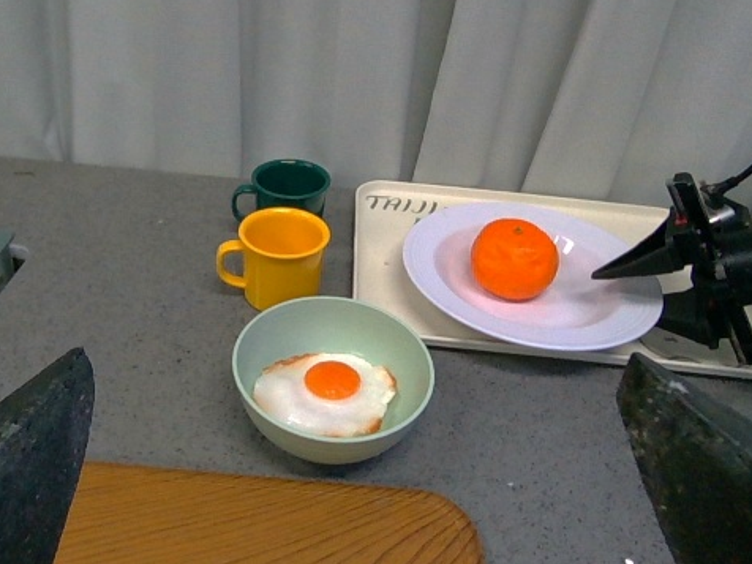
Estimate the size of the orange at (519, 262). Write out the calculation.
Actual size ≈ 7.4 cm
Opposite edges: (475, 240), (552, 279)
Apparent size = sqrt((552 - 475)^2 + (279 - 240)^2) = 86 px
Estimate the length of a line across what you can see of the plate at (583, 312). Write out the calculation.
Actual size ≈ 22.6 cm
Opposite edges: (404, 244), (661, 308)
Apparent size = sqrt((661 - 404)^2 + (308 - 244)^2) = 265 px
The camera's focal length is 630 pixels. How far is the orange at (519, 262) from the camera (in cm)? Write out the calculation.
Depth = focal length * actual size / apparent size = 630 * 7.4 / 86 = 54.2 cm
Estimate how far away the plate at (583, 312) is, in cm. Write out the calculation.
Depth = focal length * actual size / apparent size = 630 * 22.6 / 265 = 53.7 cm
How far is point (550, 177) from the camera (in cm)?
71.3
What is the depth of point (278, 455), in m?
0.42
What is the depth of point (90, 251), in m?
0.62
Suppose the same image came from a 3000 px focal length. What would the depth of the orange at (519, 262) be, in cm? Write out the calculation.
Depth = focal length * actual size / apparent size = 3000 * 7.4 / 86 = 258.1 cm
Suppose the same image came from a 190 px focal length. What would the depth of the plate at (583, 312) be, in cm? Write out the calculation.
Depth = focal length * actual size / apparent size = 190 * 22.6 / 265 = 16.2 cm
